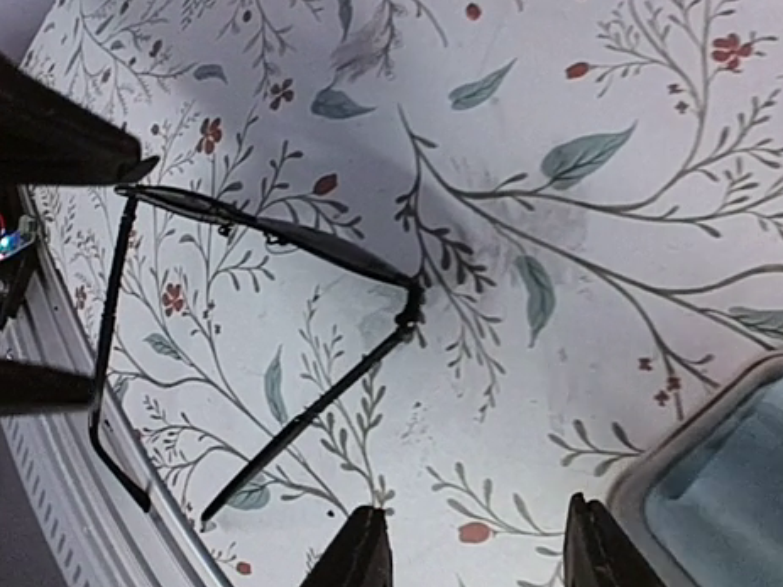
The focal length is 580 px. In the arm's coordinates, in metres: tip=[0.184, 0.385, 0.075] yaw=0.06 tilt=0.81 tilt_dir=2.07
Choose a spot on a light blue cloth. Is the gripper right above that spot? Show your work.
Light blue cloth: pixel (773, 515)
Going straight down, the gripper lands at: (574, 473)
Offset right in the image ≈ 0.055 m
Offset up in the image ≈ -0.012 m
Image right, in the arm's axes = (cos(yaw), sin(yaw)) = (cos(0.06), sin(0.06)) = (0.998, 0.060)
Image up, in the arm's axes = (-sin(yaw), cos(yaw)) = (-0.060, 0.998)
Move = offset right × image right + offset up × image up = 0.055 × (0.998, 0.060) + (-0.012) × (-0.060, 0.998) = (0.056, -0.009) m
New position = tip + move = (0.184, 0.385) + (0.056, -0.009) = (0.240, 0.376) m
Length of the move = √(0.056² + (-0.009)²) = 0.057 m
Lined up (within 0.02 m)? 0.057 ≥ 0.02, so no
